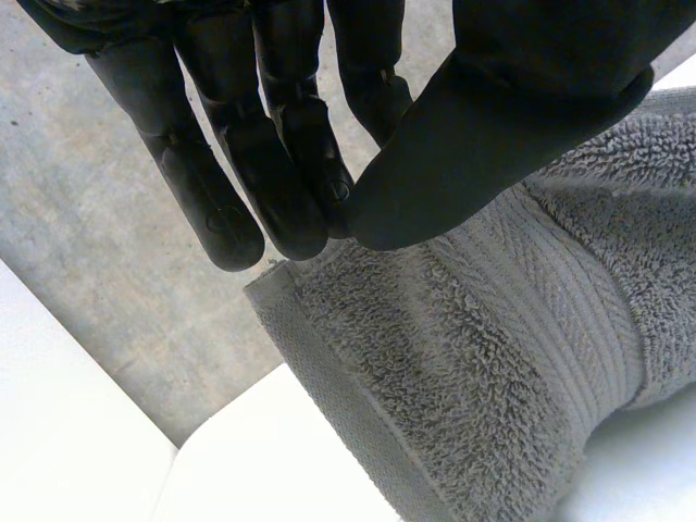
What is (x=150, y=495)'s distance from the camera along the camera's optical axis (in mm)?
497

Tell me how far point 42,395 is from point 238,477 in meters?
0.232

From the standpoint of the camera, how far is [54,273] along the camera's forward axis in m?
0.570

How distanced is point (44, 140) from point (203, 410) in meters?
0.424

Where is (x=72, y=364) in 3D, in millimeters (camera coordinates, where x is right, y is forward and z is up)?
(-348, 532, -126)

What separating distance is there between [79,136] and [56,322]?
24.6 cm

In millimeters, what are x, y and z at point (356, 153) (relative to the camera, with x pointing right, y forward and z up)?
(10, 621, 161)

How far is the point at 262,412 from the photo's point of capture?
1.763ft

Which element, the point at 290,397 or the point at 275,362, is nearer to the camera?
the point at 290,397

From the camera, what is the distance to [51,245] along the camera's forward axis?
56.5 cm

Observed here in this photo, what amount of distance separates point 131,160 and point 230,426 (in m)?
0.379

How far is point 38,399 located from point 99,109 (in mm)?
361

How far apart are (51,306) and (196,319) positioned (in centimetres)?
18.9

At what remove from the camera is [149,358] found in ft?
1.992

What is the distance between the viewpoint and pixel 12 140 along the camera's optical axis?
0.540 meters

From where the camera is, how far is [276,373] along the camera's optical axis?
621 millimetres

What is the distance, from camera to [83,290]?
58.0 cm

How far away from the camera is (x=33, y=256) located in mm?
563

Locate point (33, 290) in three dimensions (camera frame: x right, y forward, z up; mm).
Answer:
(-423, 566, -35)
